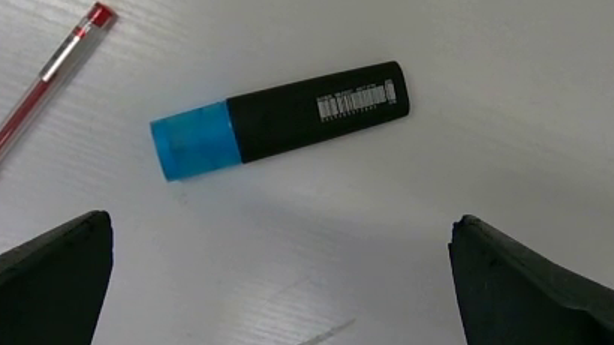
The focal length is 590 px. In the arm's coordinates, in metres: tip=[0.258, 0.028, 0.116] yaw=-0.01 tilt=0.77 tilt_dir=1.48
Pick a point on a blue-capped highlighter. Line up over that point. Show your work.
Blue-capped highlighter: at (250, 126)
Spot straight below the gripper: (272, 170)
Error right in the image ≈ -0.008 m
Error up in the image ≈ 0.020 m
Image right, in the arm's axes = (cos(yaw), sin(yaw)) = (cos(-0.01), sin(-0.01)) = (1.000, -0.010)
Image up, in the arm's axes = (-sin(yaw), cos(yaw)) = (0.010, 1.000)
Move = error right × image right + error up × image up = -0.008 × (1.000, -0.010) + 0.020 × (0.010, 1.000) = (-0.008, 0.020) m
Goal = tip + move = (0.258, 0.028) + (-0.008, 0.020) = (0.250, 0.048) m
Distance to move = √((-0.008)² + 0.020²) = 0.022 m
Already lined up (within 0.02 m)? 0.022 ≥ 0.02, so no
